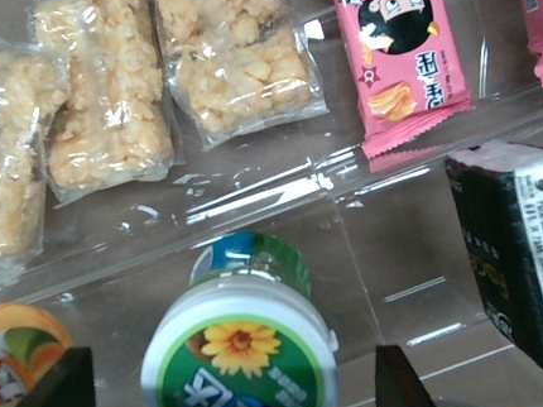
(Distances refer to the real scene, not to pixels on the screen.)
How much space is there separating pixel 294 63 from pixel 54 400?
0.172 metres

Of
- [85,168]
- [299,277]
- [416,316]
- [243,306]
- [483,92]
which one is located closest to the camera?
[243,306]

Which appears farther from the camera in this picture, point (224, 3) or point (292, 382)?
point (224, 3)

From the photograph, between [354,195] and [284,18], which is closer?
[284,18]

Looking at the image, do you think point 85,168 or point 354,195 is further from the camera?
point 354,195

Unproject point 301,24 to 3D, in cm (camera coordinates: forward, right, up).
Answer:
(25.0, 1.5, 9.3)

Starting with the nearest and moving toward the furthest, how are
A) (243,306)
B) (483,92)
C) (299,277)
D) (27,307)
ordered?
1. (243,306)
2. (299,277)
3. (27,307)
4. (483,92)

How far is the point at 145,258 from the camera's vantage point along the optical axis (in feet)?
0.994

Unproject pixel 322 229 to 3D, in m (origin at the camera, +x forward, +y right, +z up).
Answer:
(0.301, 0.031, -0.016)

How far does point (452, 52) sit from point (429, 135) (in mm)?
63

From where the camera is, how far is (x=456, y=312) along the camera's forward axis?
0.310 m

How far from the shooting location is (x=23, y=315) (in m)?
0.205

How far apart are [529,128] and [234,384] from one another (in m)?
0.248

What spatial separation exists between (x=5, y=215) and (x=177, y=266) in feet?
0.342

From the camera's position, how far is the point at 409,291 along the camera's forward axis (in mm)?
308

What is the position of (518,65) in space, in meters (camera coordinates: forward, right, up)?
(0.286, 0.147, 0.083)

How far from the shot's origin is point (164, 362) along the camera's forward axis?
134 millimetres

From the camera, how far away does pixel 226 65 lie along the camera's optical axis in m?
0.236

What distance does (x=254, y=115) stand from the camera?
9.21 inches

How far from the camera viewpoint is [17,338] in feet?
0.630

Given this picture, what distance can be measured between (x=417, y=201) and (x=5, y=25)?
0.269 m

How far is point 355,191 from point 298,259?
10.9 cm

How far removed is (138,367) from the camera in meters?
0.315
